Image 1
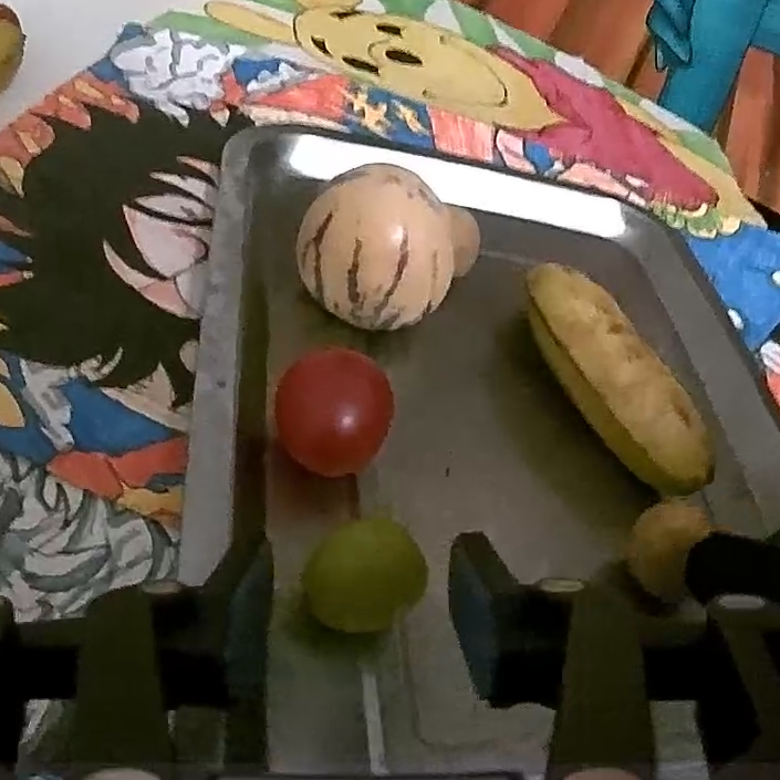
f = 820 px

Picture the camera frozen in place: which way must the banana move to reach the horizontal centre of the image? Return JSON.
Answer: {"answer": "left"}
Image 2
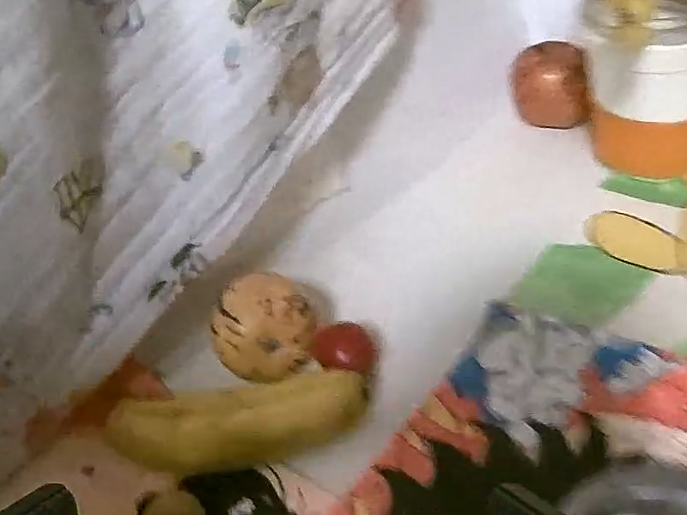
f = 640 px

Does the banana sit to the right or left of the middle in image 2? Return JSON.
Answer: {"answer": "left"}
